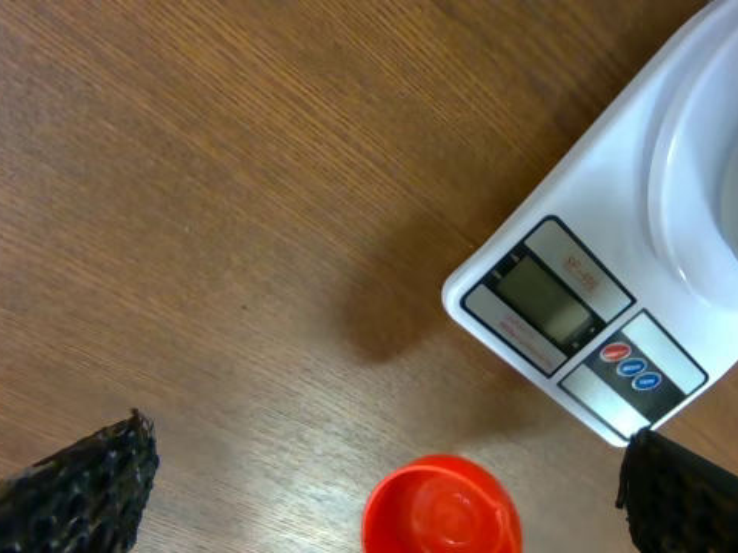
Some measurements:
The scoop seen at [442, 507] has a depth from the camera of 19.2 cm.
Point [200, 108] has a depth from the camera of 18.8 cm.
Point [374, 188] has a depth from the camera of 21.0 cm.
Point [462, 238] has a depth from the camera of 22.4 cm.
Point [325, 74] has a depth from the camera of 19.2 cm.
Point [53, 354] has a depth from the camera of 20.9 cm.
